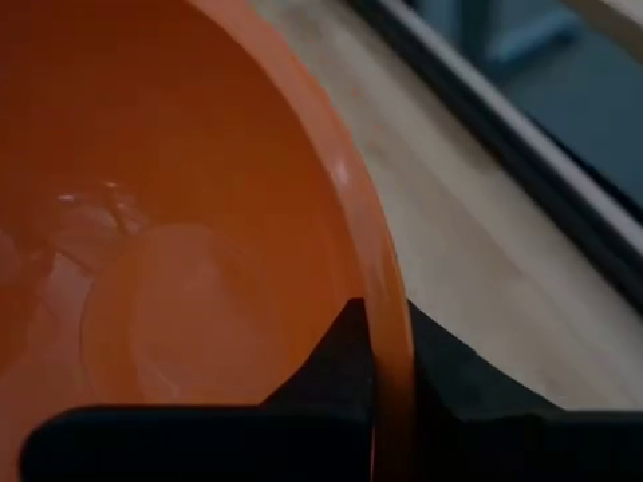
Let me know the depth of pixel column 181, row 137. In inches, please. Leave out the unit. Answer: 5.8
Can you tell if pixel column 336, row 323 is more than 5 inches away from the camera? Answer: Nope
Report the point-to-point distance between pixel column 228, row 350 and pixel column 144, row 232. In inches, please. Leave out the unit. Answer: 2.2
